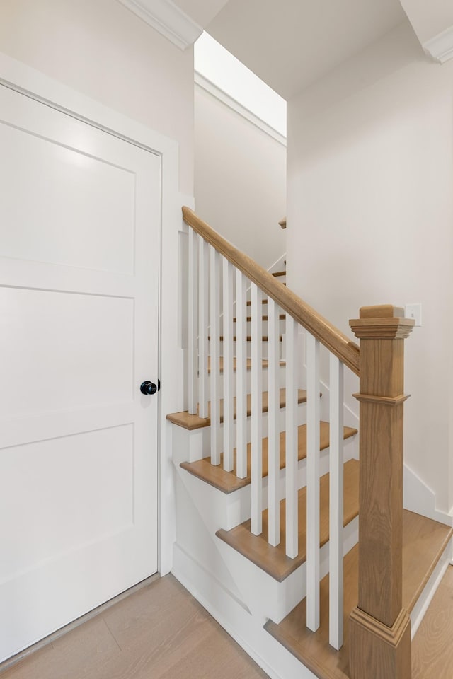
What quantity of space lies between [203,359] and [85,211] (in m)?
0.78

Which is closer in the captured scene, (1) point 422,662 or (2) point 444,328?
(1) point 422,662

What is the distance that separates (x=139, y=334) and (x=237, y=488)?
30.0 inches

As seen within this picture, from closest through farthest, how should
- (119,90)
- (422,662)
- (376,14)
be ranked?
(422,662) → (119,90) → (376,14)

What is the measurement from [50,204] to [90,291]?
1.13 feet

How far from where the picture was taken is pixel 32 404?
1205 mm

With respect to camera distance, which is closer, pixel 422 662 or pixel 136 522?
pixel 422 662

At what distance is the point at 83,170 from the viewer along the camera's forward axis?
132 cm

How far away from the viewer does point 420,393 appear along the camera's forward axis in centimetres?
167

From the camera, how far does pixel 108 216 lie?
1.39m

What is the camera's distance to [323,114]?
2.07m

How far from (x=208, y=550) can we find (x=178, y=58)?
227 centimetres

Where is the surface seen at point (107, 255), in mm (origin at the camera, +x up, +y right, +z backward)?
(349, -496, -1386)

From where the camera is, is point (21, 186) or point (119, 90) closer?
point (21, 186)

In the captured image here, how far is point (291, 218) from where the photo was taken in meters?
2.25

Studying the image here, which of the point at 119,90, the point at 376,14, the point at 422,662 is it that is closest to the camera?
the point at 422,662

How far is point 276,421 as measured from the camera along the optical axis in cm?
116

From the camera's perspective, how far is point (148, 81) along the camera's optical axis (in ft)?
5.00

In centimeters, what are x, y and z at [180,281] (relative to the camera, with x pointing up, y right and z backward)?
(29, -22, -163)

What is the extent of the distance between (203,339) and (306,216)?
1196 mm

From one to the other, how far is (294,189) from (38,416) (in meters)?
2.00

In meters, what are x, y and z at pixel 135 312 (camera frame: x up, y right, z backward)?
(0.12, -0.40, -1.47)

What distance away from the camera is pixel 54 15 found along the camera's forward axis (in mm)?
1261
